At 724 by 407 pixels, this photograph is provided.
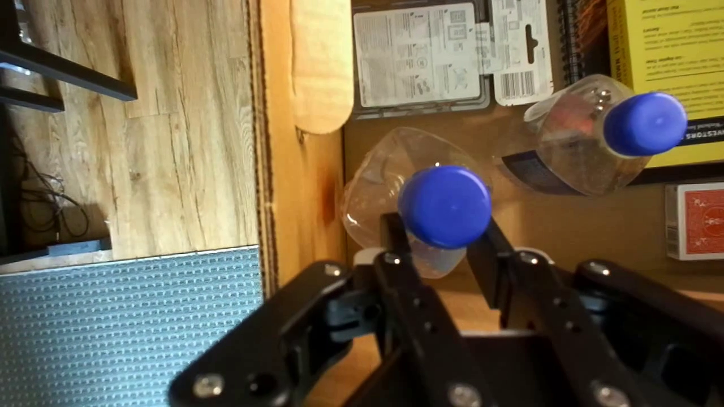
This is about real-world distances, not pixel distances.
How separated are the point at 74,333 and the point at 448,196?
1554mm

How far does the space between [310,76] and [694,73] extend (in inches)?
12.84

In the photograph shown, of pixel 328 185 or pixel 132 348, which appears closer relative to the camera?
pixel 328 185

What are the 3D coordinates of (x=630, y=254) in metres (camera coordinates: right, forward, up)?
(0.239, 0.372, -0.045)

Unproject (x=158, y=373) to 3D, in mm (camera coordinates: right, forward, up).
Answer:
(-652, 1312, -536)

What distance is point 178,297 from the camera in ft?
4.263

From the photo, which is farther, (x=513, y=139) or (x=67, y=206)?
(x=67, y=206)

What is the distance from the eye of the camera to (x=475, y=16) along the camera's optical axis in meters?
0.352

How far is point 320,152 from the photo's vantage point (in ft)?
0.826

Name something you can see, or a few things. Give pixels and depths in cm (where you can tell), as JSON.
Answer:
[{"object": "clear water bottle", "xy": [445, 207]}, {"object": "red card deck", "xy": [703, 220], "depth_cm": 35.5}, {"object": "yellow book", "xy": [673, 50], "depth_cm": 33.0}]

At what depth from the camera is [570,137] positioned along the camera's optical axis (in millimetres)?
236

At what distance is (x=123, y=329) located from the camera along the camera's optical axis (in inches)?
51.56

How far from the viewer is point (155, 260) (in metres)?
1.299

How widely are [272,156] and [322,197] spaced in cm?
11.4

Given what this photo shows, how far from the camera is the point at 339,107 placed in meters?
0.189

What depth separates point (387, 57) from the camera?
359mm

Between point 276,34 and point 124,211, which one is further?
point 124,211

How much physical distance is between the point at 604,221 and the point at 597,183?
0.151 meters
